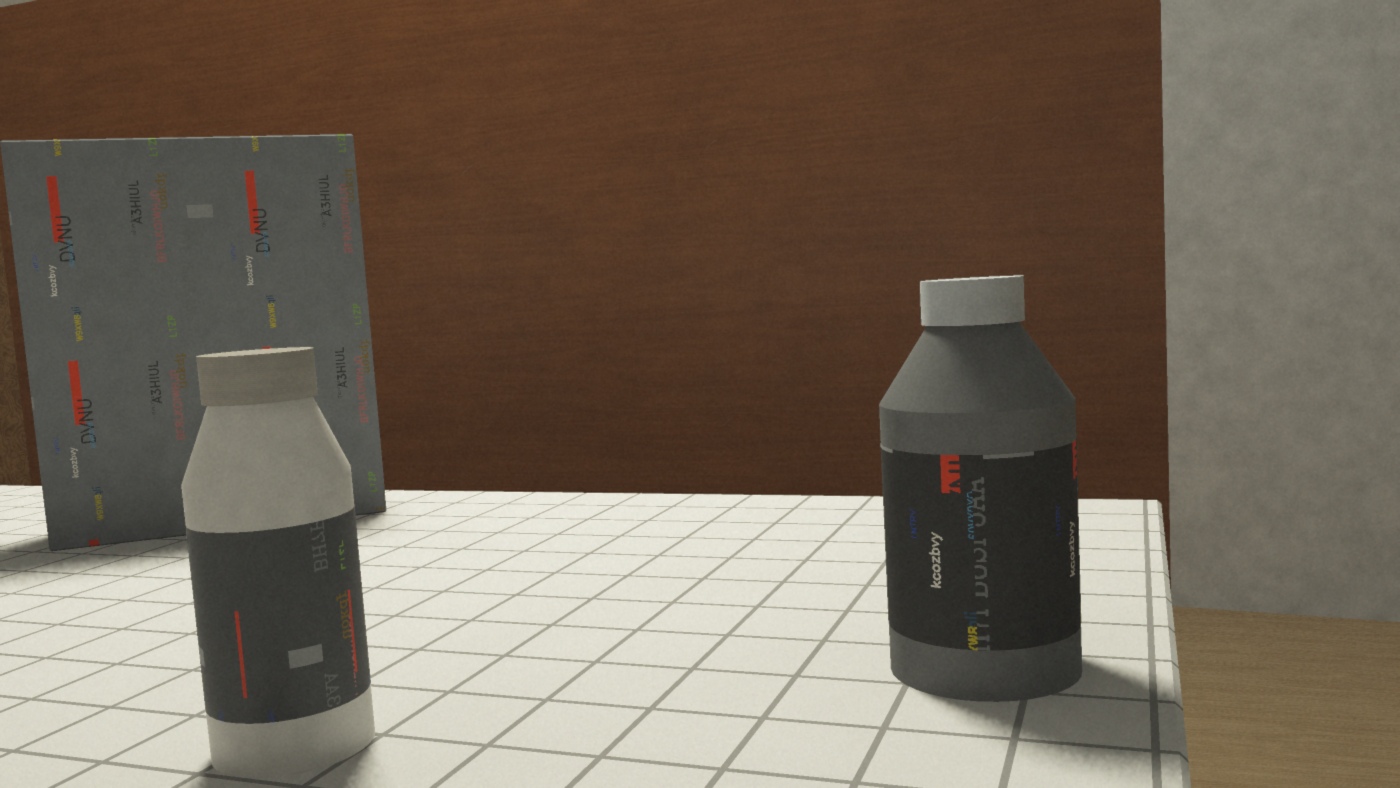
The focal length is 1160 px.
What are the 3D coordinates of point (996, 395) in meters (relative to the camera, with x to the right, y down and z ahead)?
(0.082, 0.000, 0.321)

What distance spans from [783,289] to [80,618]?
22.37 inches

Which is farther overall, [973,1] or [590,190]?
[590,190]

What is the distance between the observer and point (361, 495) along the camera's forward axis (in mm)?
657

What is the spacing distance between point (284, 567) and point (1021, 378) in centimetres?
20.6

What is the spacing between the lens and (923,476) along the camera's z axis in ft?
1.08

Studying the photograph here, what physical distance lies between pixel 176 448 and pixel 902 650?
445 mm

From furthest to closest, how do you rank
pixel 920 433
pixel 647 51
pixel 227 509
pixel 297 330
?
pixel 647 51, pixel 297 330, pixel 920 433, pixel 227 509

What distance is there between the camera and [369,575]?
0.52 meters

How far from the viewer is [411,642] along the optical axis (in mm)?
415

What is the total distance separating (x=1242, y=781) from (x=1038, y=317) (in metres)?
1.60

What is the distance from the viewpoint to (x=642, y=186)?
0.94m

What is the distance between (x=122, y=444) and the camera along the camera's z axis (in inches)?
24.25

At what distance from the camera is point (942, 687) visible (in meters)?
0.33

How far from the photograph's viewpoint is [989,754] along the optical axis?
29.4 cm

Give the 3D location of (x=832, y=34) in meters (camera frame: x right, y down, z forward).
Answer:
(0.100, -0.271, 0.874)

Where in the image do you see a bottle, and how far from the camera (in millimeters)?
(981,503), 322 millimeters

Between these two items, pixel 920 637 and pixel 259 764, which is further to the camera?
pixel 920 637
